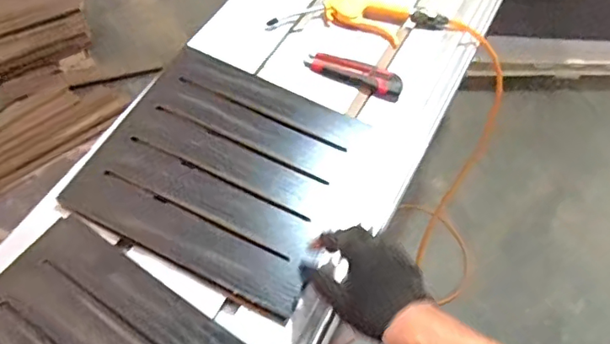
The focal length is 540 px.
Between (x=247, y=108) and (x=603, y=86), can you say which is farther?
(x=603, y=86)

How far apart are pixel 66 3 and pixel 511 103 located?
1.491 m

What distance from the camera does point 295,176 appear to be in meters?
0.708

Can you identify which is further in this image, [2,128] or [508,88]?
[508,88]

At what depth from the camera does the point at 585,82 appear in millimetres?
2038

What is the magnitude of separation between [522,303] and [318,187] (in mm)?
1200

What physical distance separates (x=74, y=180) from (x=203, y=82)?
221 mm

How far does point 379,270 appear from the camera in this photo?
54.6 cm

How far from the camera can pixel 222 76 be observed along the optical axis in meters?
0.774

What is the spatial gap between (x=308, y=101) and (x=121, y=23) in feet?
4.013

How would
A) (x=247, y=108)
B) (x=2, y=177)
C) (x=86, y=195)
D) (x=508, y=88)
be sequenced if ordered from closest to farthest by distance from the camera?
(x=86, y=195)
(x=247, y=108)
(x=2, y=177)
(x=508, y=88)

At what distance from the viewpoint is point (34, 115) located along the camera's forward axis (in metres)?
1.606

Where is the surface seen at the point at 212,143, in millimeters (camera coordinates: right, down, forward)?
(-124, -38, 722)

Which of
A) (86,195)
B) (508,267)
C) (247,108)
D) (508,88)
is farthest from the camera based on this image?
(508,88)

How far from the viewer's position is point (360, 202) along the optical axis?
68.4cm

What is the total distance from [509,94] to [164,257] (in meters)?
1.588

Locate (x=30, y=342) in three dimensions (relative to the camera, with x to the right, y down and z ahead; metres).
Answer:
(-0.285, 0.177, 0.557)

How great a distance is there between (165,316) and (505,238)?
138.9cm

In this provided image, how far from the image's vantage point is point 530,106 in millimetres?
1899

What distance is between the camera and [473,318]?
162.1 centimetres

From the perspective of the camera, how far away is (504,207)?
1.754 m

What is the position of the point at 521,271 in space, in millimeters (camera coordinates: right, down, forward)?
(677, 313, 1682)

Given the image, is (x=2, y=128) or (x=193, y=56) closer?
(x=193, y=56)
